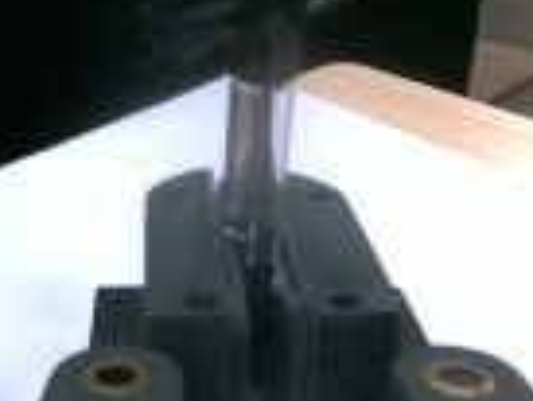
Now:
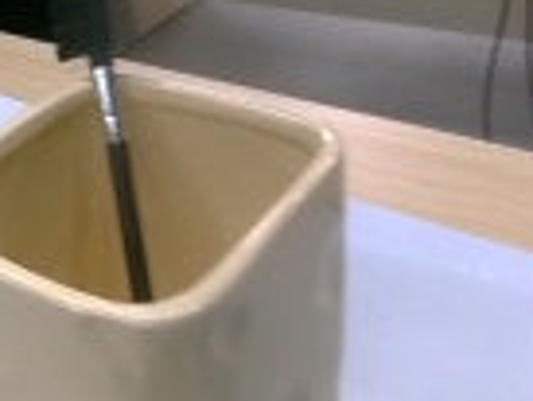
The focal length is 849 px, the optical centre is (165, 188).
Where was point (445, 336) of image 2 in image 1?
out of view
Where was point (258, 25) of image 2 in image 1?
out of view
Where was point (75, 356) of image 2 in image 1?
out of view
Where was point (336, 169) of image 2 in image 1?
out of view
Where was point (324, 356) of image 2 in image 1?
out of view
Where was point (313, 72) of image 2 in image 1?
out of view
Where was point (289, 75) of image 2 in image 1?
out of view
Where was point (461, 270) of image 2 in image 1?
out of view
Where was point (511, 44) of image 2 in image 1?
out of view
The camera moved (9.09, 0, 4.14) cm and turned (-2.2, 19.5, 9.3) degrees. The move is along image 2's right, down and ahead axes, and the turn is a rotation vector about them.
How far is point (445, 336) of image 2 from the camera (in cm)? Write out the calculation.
Same point in image 1: out of view, so can't triangulate
Depth by eye ≈ 28.4 cm
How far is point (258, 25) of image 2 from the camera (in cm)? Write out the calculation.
Same point in image 1: out of view, so can't triangulate
Depth by eye ≈ 171.5 cm
